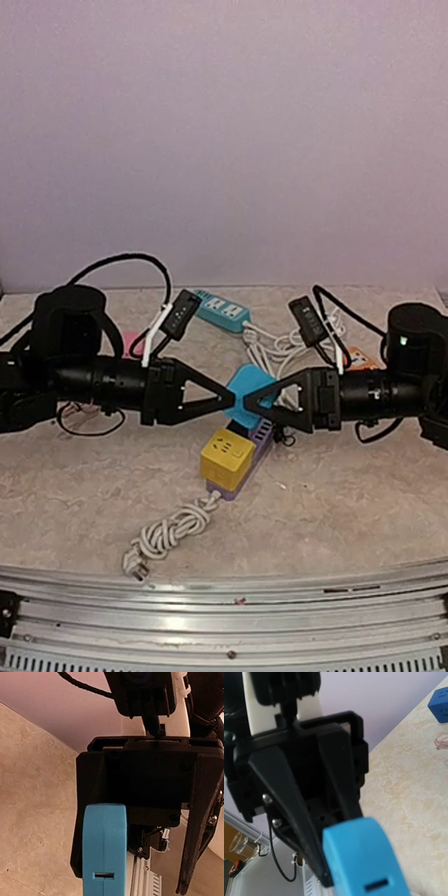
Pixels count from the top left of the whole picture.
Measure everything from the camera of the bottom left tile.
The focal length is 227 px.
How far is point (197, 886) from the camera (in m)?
0.568
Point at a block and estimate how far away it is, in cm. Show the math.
Position in the image: (106, 865)
Edge pixels: (82, 873), (126, 873)
Apparent size = 126 - 82 = 44 px
Actual size: about 1.6 cm
Depth = focal length * actual size / apparent size = 227 * 1.6 / 44 = 8.3 cm
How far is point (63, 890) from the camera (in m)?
0.348
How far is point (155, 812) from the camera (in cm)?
16.4
